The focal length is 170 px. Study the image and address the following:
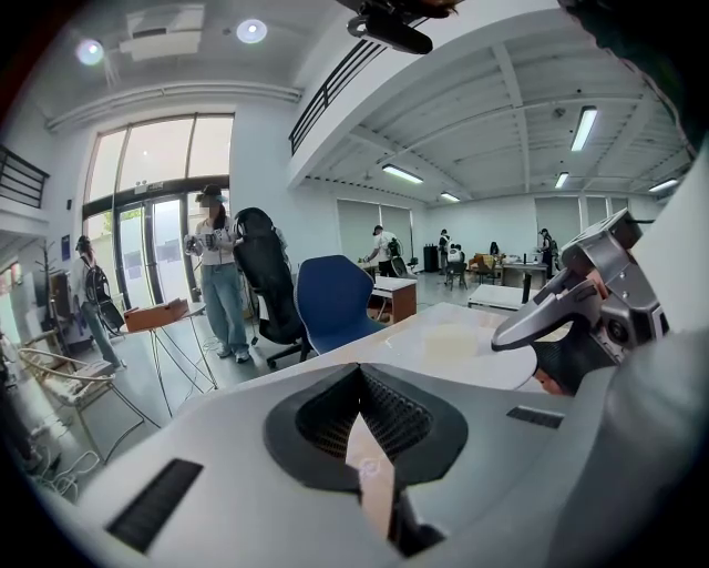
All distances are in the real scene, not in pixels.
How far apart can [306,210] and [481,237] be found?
5094 millimetres

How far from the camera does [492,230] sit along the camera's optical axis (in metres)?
4.14

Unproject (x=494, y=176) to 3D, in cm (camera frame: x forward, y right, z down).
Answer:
(305.0, 347.7, -266.1)

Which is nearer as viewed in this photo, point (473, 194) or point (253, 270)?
point (253, 270)

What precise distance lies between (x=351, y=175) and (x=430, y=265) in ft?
12.18

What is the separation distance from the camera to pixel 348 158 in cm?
266.1

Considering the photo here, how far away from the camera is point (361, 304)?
93.0cm

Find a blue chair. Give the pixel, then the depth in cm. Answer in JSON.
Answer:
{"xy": [334, 298], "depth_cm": 85.4}

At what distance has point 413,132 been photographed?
1.93 meters

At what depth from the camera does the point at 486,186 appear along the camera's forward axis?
3.72 m

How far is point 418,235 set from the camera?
5359mm

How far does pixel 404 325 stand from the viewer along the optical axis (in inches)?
13.91

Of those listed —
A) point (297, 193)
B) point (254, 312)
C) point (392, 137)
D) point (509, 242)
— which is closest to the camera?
point (392, 137)

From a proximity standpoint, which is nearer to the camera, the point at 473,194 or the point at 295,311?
the point at 295,311

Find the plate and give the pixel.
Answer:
[460,354]

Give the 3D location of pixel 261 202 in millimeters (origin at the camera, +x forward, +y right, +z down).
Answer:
(2875, -1870, -1597)

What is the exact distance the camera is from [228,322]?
1255 mm

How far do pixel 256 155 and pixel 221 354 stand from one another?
3630mm

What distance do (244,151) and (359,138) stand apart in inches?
98.57
